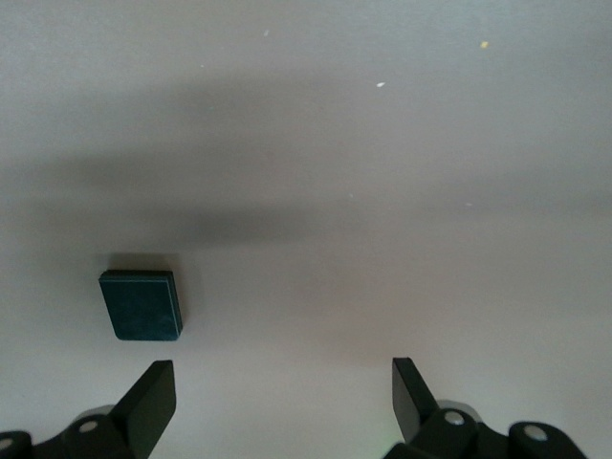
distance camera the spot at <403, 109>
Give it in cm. 31 cm.
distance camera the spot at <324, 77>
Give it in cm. 30 cm.
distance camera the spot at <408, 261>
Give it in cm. 37 cm.
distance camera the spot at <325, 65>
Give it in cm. 29 cm.
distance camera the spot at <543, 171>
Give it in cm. 33 cm.
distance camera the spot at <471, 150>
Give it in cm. 32 cm.
